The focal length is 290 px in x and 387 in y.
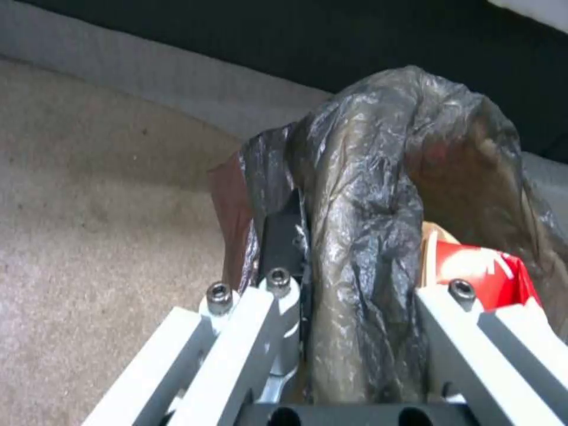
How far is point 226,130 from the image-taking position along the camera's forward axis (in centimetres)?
51.5

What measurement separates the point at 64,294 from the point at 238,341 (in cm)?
41.2

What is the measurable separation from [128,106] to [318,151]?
0.488 m

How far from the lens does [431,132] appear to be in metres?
0.145

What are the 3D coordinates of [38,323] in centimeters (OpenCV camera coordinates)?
(-30.7, 10.3, 35.9)

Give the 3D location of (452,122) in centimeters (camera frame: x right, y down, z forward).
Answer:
(8.6, -3.5, 14.5)

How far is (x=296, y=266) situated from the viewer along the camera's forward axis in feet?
0.371

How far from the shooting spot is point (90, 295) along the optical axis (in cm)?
38.5

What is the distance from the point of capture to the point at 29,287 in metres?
0.370

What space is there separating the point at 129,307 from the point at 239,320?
37.4 cm

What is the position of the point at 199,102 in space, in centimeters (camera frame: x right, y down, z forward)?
(-14.3, -14.5, 49.7)

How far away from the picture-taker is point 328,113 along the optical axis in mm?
136

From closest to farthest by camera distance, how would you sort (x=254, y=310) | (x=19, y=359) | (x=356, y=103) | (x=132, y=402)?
(x=132, y=402)
(x=254, y=310)
(x=356, y=103)
(x=19, y=359)

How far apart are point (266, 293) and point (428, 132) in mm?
107

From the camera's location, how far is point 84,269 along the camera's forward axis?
0.395 meters

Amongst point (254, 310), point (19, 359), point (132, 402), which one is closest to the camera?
point (132, 402)

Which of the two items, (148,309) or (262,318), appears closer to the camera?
(262,318)

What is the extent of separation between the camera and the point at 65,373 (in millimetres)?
348

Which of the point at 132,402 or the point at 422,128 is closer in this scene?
the point at 132,402

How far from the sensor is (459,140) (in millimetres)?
150

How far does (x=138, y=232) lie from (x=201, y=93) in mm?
200

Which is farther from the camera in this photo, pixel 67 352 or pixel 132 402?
pixel 67 352

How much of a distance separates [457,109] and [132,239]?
16.74 inches
